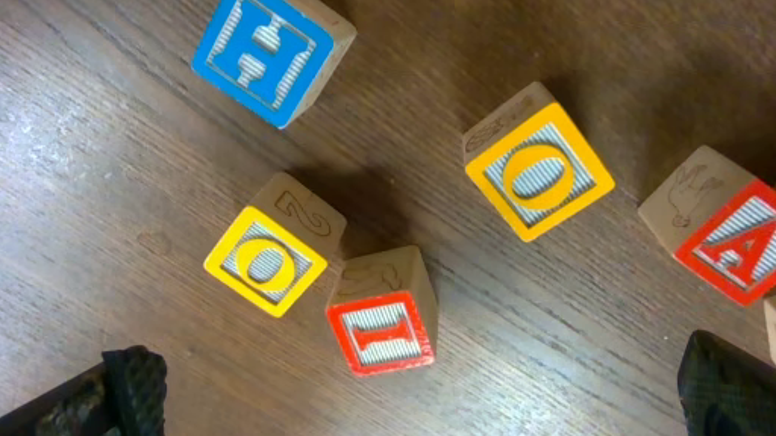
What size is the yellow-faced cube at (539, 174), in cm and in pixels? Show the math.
Physical size ≈ 3.8 cm
Edges: (493, 112), (570, 215)
Apparent size = √((570 − 493)² + (215 − 112)²) = 129 px
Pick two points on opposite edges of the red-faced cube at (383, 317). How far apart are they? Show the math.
Physical size ≈ 4.1 cm
Edges: (370, 255), (395, 370)
Apparent size = √((395 − 370)² + (370 − 255)²) = 118 px
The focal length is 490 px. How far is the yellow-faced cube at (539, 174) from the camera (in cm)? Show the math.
Distance = focal length × physical size / apparent size = 490 × 3.8 / 129 = 14.4 cm
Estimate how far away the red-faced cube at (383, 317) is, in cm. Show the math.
Distance = focal length × physical size / apparent size = 490 × 4.1 / 118 = 17.0 cm
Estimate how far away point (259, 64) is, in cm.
12.8
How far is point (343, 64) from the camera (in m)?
0.156
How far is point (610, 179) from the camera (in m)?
0.131
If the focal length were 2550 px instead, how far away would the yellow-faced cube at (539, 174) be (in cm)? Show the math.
Distance = focal length × physical size / apparent size = 2550 × 3.8 / 129 = 75.1 cm
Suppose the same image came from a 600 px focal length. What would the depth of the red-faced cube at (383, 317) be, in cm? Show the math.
Distance = focal length × physical size / apparent size = 600 × 4.1 / 118 = 20.8 cm
